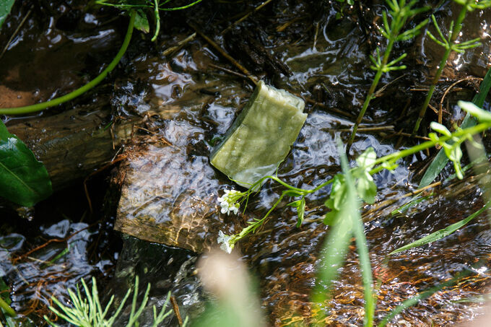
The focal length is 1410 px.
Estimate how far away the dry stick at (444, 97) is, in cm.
130.2
